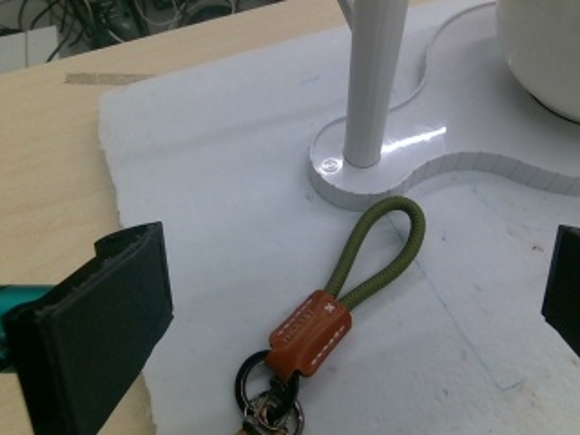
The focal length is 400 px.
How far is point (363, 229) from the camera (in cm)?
19.4
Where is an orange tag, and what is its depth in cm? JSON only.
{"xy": [310, 332], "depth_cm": 16.6}
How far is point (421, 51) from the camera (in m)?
0.27
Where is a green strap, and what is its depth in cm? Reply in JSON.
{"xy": [392, 203], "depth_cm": 19.9}
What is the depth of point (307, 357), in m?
0.16
